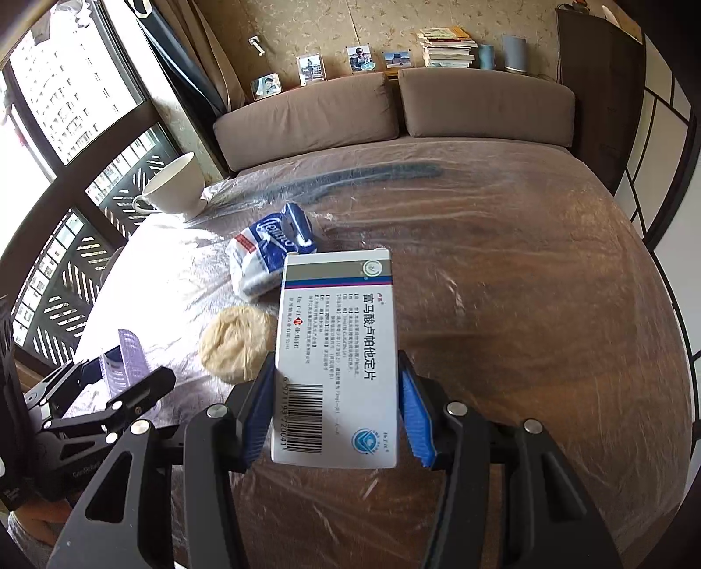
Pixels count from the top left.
- What depth would a depth sensor at the camera report for the white medicine box at (338, 359)? Tell me briefly.
- About 0.104 m.
- How far do you reckon the point at (543, 300) is from the white medicine box at (338, 359)? Answer in a sentence.
- The distance is about 0.143 m.
- Which is the more faraway one, the point at (543, 300) or the point at (486, 248)? Answer in a sentence.
- The farther one is the point at (486, 248).
- Now find how far the point at (347, 404) is from the point at (324, 462). Tell me briefly.
- 0.025 m or so.
- Tell me if the point at (140, 150) is nearer to the camera than 0.6 m.
- No
